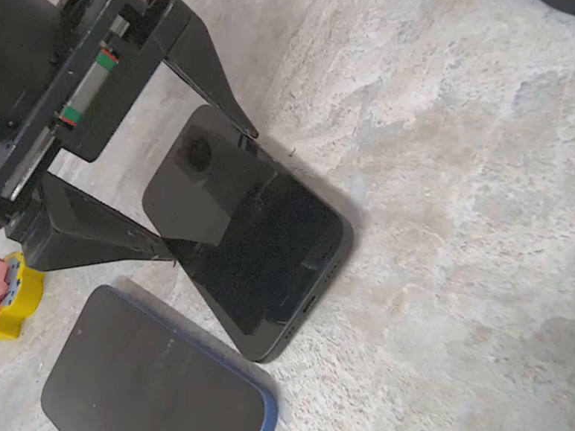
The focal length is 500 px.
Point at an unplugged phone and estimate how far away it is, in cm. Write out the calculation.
Position in the image: (261, 243)
Endpoints: (195, 282), (288, 172)
Size in pixels = √((288 - 195)² + (282 - 172)²) = 144 px
True size ≈ 7.0 cm
Distance = focal length × true size / size in pixels = 500 × 7.0 / 144 = 24.3 cm
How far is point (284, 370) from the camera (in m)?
0.21
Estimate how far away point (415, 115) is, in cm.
22.8
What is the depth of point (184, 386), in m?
0.23
